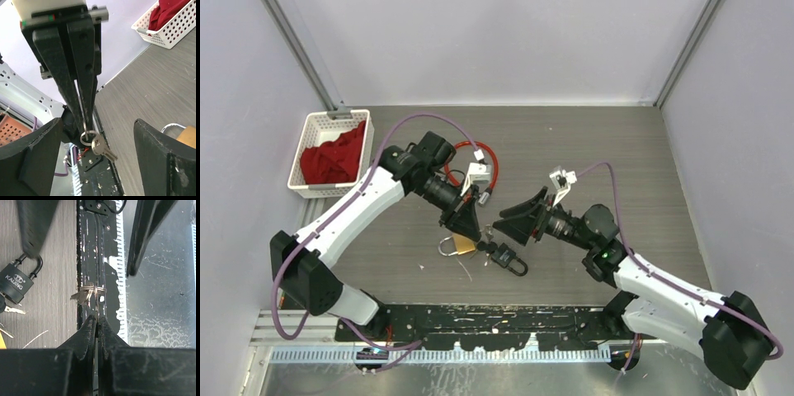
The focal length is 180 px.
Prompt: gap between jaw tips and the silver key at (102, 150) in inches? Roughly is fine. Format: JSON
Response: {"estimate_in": 2}

